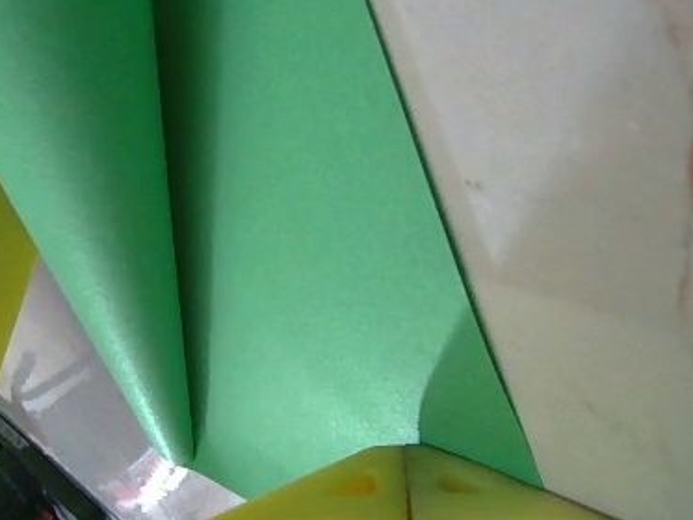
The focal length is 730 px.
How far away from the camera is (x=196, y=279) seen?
0.356 ft

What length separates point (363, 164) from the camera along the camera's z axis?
6.7cm

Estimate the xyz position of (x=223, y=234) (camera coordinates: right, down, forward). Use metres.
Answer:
(-0.015, -0.003, 0.094)

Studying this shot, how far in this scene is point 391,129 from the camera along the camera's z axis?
0.204ft

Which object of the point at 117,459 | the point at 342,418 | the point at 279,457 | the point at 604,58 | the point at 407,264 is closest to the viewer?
the point at 604,58

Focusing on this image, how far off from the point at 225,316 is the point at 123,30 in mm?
47

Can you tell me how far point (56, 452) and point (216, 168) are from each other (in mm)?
308

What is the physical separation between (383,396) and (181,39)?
4.7 cm

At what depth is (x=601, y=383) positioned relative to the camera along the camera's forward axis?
0.061 m

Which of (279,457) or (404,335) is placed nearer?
(404,335)

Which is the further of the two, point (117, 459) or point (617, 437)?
point (117, 459)

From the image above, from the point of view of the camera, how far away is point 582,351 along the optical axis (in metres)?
0.061

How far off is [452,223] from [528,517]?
31 millimetres

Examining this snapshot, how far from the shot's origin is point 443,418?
0.082m

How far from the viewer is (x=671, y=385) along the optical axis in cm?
5.6

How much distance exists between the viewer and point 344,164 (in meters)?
0.069

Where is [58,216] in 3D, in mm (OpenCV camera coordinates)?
(-34, -5, 89)

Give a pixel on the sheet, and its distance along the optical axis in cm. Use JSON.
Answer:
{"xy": [275, 203], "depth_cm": 8.1}
